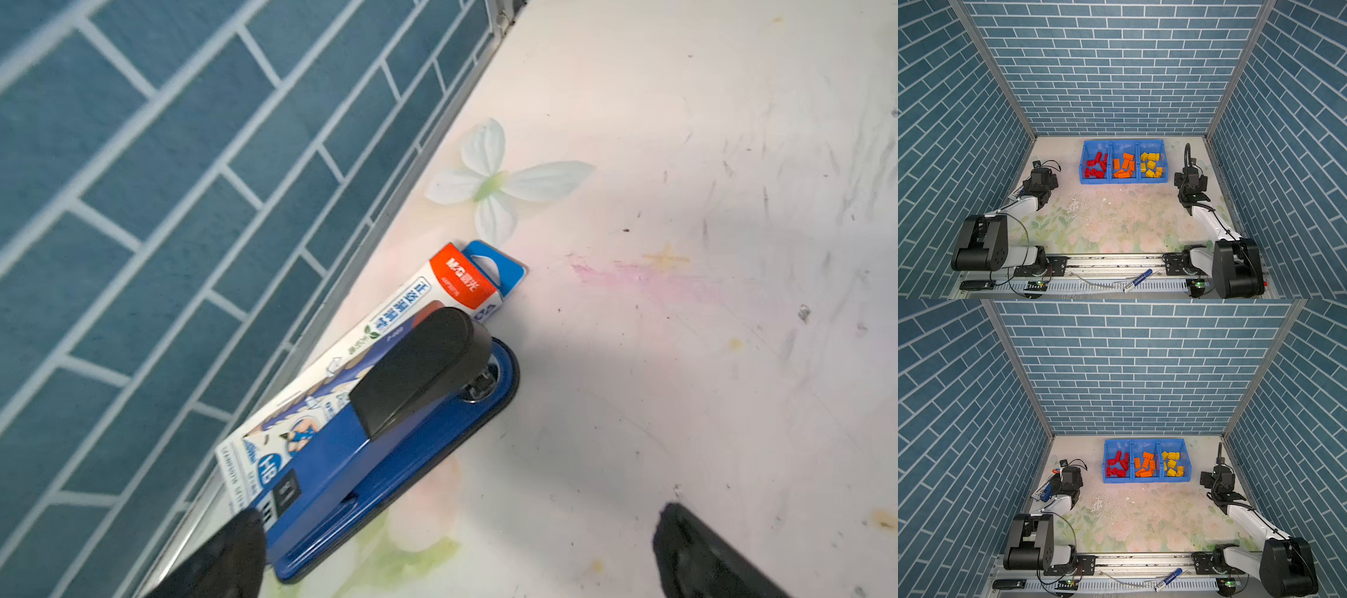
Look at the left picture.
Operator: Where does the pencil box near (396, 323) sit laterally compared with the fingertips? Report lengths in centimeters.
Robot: left by 3.9 cm
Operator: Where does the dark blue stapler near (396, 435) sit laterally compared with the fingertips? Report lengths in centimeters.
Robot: left by 2.9 cm
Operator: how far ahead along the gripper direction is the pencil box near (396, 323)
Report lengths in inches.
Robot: 5.7 in
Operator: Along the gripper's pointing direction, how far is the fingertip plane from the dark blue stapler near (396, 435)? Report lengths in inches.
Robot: 2.8 in
